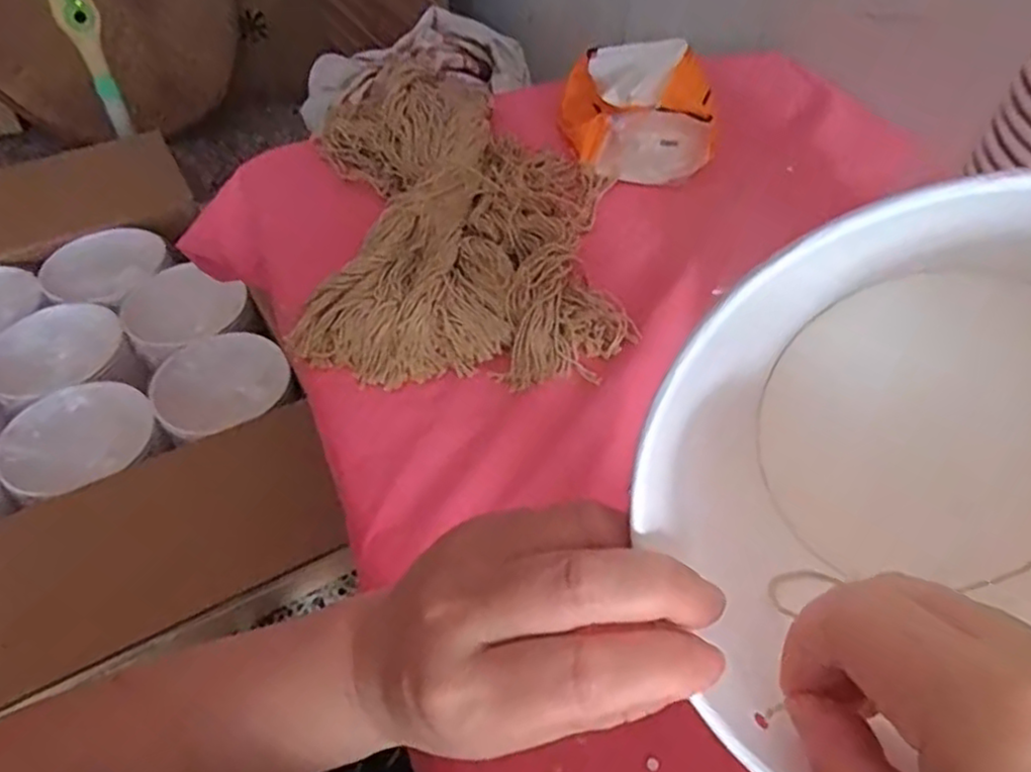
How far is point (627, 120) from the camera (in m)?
0.566
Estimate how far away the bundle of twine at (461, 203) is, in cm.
52.7
